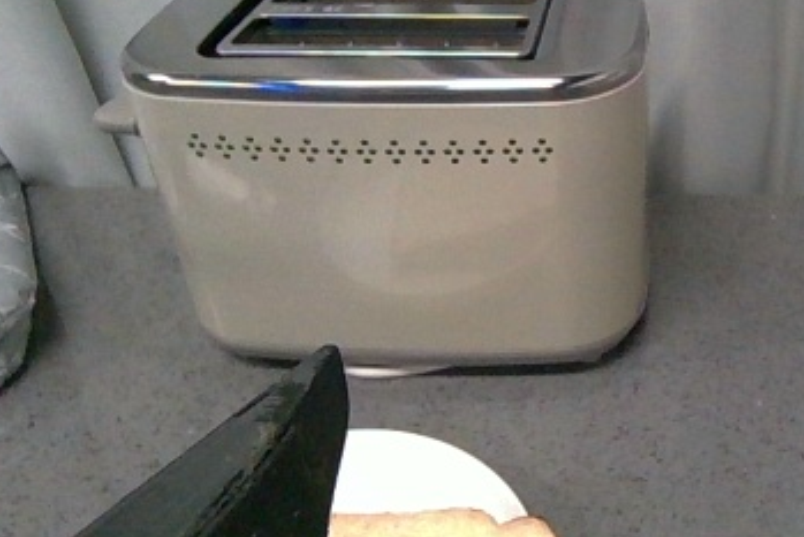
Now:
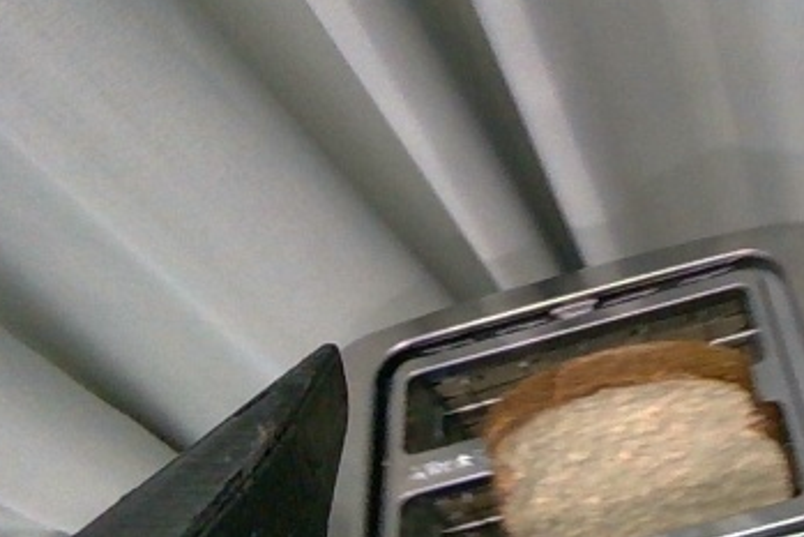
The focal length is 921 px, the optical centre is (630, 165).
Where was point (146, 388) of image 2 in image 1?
[94, 26]
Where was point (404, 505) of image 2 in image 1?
[259, 19]
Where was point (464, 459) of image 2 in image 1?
[310, 10]
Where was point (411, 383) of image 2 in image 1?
out of view
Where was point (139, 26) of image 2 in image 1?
out of view
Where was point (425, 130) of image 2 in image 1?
out of view
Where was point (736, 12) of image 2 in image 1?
out of view
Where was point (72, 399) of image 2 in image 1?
out of view
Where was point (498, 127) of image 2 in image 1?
out of view
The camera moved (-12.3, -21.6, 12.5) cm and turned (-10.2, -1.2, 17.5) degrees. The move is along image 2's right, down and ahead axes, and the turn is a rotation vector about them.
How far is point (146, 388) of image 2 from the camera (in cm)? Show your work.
Same point in image 1: (94, 26)
Lens distortion: small
With the camera's turn undone = (94, 26) rotated by (10.2, 1.2, -17.5) degrees = (63, 29)
Shift in y = 29 - 388 = -359 px
Pixels from centre = 29 - 165 = -136 px
Depth = (focal length · move down - pixels from centre · move ahead) / shift = (921 · (-21.6) - (-136) · 12.5) / (-359) = (-19893.6 - (-1700)) / (-359) = -18193.6 / (-359) = 50.7 cm
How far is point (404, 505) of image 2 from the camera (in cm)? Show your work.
Same point in image 1: (259, 19)
Lens distortion: small
With the camera's turn undone = (259, 19) rotated by (10.2, 1.2, -17.5) degrees = (216, -30)
Shift in y = -30 - 505 = -535 px
Pixels from centre = -30 - 165 = -195 px
Depth = (focal length · move down - pixels from centre · move ahead) / shift = (921 · (-21.6) - (-195) · 12.5) / (-535) = (-19893.6 - (-2437.5)) / (-535) = -17456.1 / (-535) = 32.6 cm
